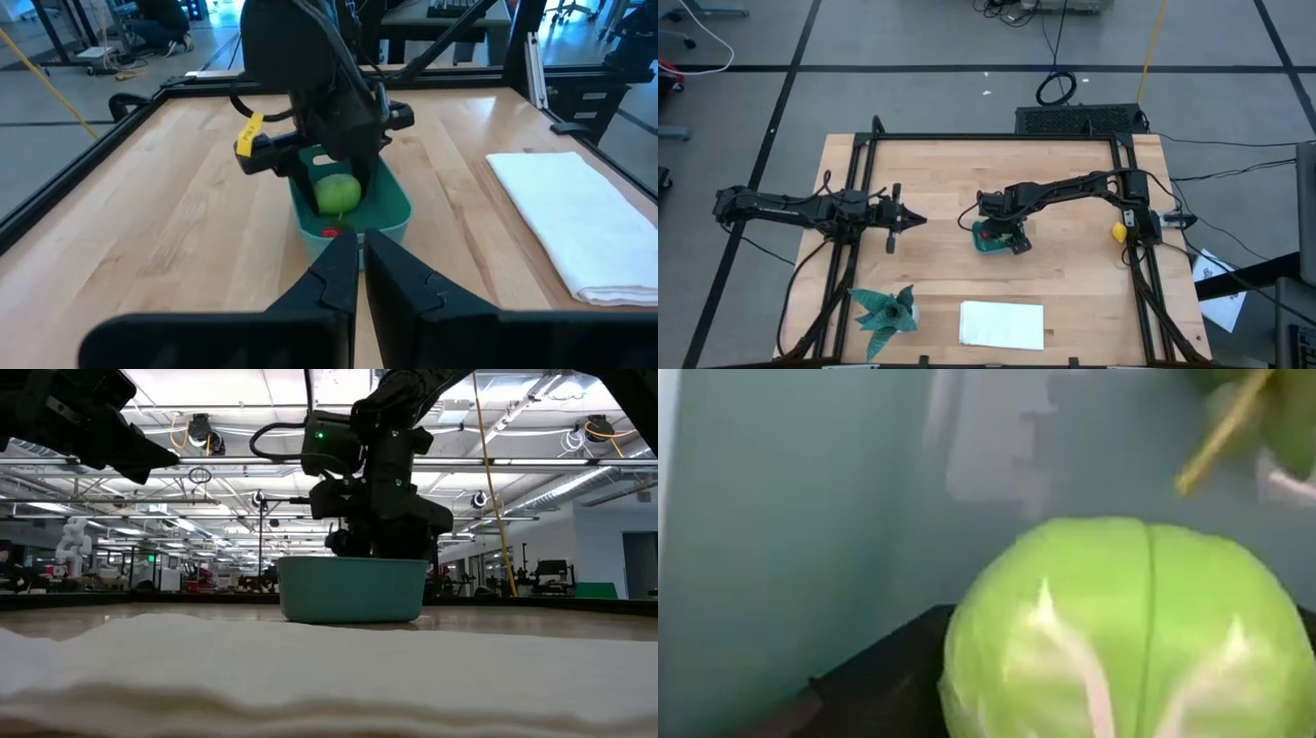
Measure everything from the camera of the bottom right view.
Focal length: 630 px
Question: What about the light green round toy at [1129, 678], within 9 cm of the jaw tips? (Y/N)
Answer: Y.

